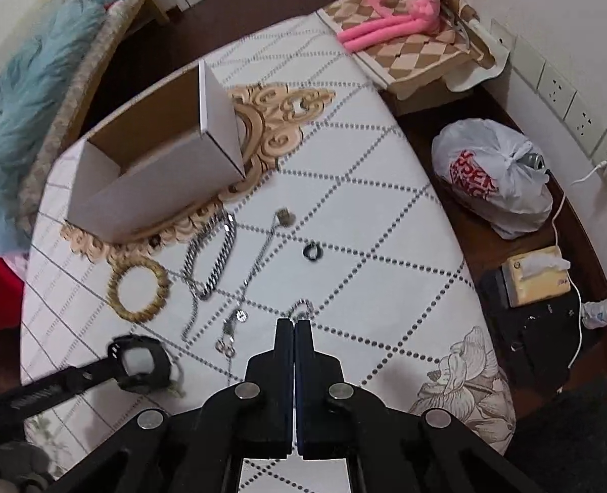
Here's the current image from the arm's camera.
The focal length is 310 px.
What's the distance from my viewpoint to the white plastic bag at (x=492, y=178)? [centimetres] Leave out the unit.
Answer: 47.0
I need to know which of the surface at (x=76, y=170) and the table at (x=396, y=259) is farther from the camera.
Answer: surface at (x=76, y=170)
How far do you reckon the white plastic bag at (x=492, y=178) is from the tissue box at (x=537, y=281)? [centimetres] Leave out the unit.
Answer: 21.3
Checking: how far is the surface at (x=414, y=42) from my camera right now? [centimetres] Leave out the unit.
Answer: 59.4
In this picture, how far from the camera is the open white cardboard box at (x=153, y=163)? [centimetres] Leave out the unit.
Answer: 22.8
